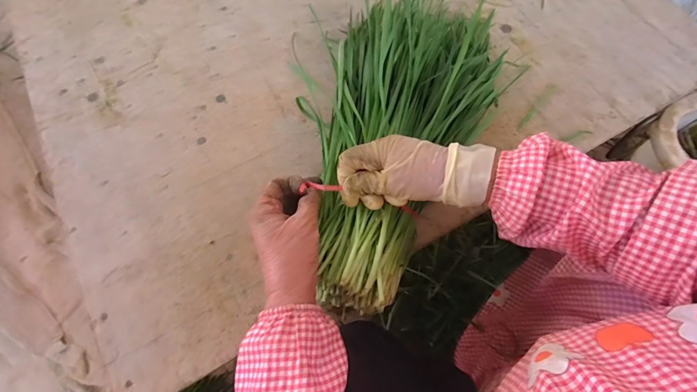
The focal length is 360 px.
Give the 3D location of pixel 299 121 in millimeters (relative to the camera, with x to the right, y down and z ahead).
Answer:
(-66, -102, 495)

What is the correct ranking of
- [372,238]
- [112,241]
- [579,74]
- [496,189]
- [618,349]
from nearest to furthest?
[618,349], [496,189], [372,238], [112,241], [579,74]

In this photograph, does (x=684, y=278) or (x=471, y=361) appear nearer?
(x=684, y=278)

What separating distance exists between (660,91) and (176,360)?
69.7cm

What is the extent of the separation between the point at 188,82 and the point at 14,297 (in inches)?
26.59

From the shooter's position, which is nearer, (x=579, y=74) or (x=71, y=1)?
(x=579, y=74)

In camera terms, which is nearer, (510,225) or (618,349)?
(618,349)

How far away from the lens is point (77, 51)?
1.815 ft

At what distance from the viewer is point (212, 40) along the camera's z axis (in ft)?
1.809

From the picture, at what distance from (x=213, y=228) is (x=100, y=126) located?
0.742 ft

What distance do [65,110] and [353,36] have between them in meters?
0.409

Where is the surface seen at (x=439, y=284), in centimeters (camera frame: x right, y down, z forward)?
(18.7, 18.0, 71.7)

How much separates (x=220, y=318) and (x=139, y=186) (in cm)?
20.3

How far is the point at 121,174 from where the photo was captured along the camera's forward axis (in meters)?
0.479

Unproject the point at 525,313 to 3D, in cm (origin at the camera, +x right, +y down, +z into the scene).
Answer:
(24.2, 16.0, 47.4)

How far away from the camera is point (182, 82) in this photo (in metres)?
0.527

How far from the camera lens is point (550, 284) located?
1.405 feet

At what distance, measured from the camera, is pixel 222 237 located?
1.447 feet

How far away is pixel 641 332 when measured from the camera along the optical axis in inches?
9.13

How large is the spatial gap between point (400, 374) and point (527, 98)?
53.9cm

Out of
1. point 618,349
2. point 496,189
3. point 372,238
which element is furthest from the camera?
point 372,238

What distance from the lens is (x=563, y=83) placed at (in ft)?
1.583

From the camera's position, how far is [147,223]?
45.3 cm
